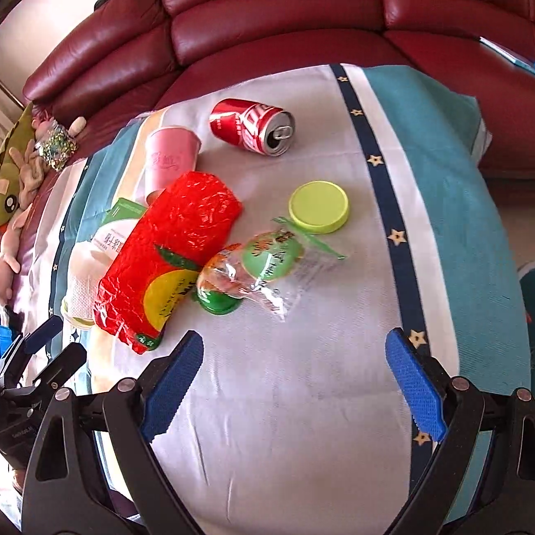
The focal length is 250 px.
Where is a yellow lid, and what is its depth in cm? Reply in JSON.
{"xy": [319, 205], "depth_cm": 22.7}
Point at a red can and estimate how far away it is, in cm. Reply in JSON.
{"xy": [256, 127], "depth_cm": 23.0}
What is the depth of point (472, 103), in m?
0.311
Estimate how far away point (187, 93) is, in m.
0.486
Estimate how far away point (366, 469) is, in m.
0.155
